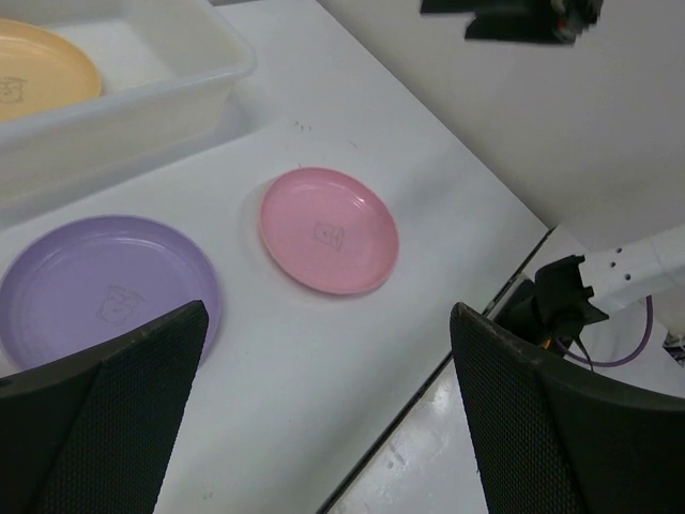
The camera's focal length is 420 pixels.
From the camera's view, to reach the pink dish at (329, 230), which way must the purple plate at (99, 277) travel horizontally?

right

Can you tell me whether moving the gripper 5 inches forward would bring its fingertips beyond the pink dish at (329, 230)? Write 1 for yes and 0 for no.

0

